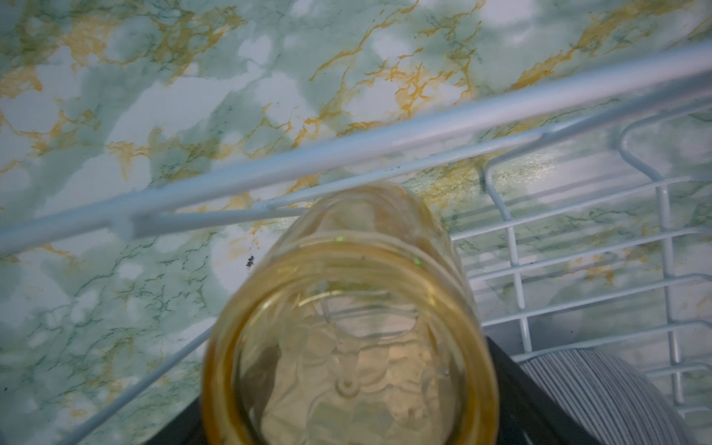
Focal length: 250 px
Estimate the straight-line distance from the gripper tips to the dish rack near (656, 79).
1) 10.1 cm 2) 6.4 cm 3) 15.9 cm
1) 10.1 cm

